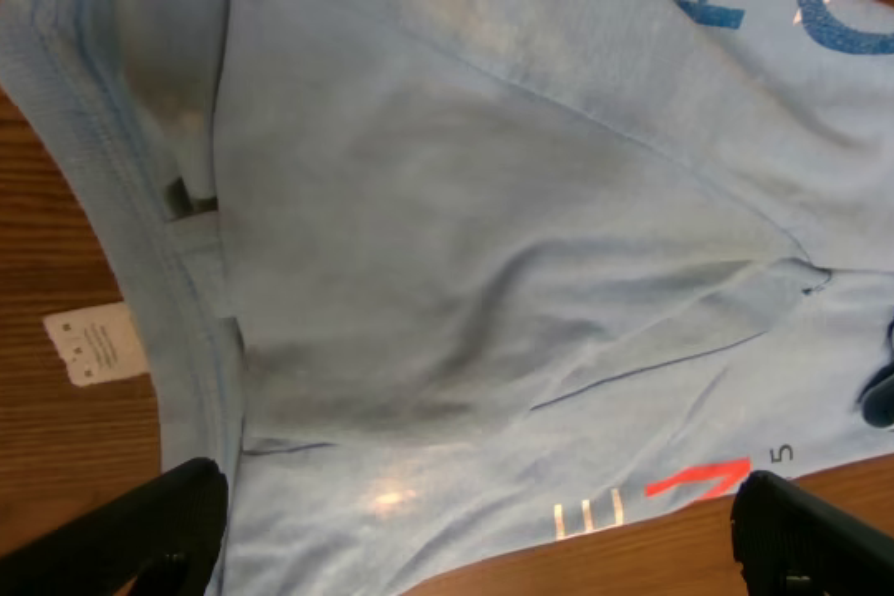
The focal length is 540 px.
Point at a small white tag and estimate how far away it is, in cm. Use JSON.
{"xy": [100, 345], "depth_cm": 16.9}
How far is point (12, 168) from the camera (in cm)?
14.3
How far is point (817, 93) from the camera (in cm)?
17.7
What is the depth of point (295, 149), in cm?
15.5
